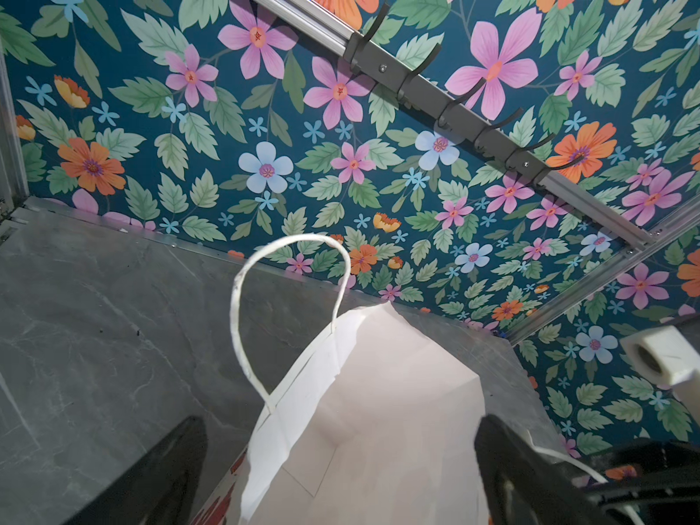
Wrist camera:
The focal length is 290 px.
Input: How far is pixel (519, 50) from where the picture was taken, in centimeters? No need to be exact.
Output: 42cm
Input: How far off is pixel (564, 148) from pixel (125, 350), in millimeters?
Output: 760mm
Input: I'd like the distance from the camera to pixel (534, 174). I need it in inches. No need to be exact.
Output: 21in
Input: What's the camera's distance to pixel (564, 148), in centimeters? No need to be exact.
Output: 54cm
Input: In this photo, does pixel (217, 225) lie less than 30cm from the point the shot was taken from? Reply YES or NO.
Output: NO
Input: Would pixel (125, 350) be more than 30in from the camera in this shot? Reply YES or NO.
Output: NO
